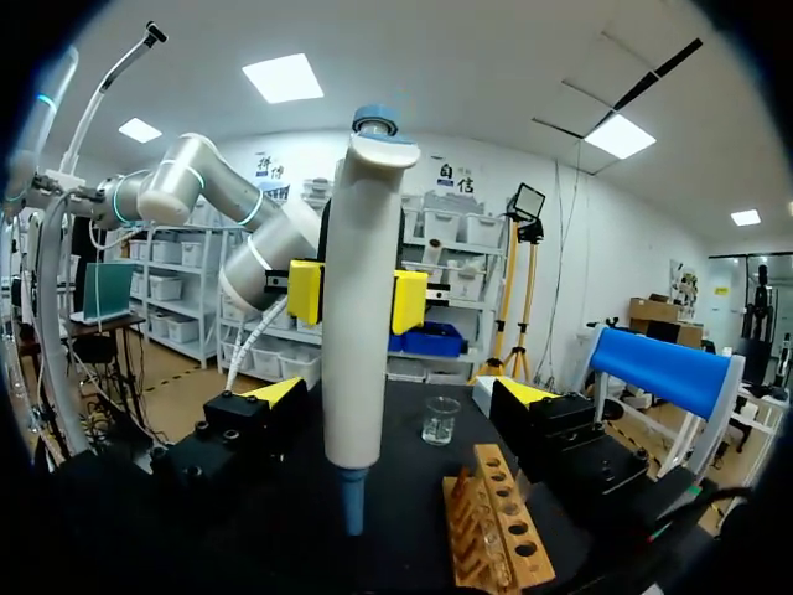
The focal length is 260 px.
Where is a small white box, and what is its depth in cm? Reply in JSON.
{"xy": [441, 223], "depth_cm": 190.5}
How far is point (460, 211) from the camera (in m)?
2.374
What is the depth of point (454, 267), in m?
1.857
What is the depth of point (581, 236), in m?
2.375
